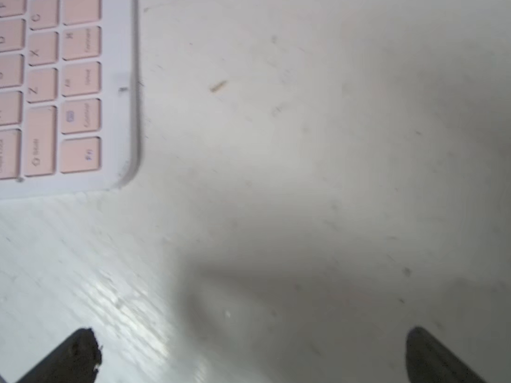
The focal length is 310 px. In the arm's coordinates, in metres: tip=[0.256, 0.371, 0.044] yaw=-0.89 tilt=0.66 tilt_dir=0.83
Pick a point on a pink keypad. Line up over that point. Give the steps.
Pink keypad: at (8, 49)
Spot straight below the gripper: (260, 316)
Gap right in the picture ≈ -0.122 m
Gap up in the picture ≈ 0.110 m
Picture right, in the arm's axes = (cos(yaw), sin(yaw)) = (cos(-0.89), sin(-0.89)) = (0.629, -0.777)
Picture up, in the arm's axes = (-sin(yaw), cos(yaw)) = (0.777, 0.629)
Move = gap right * picture right + gap up * picture up = -0.122 * (0.629, -0.777) + 0.110 * (0.777, 0.629) = (0.009, 0.164) m
New position = tip + move = (0.256, 0.371) + (0.009, 0.164) = (0.265, 0.535) m
Distance to move = sqrt(0.009^2 + 0.164^2) = 0.164 m
Already lined up (within 0.02 m)? 0.164 >= 0.02, so no
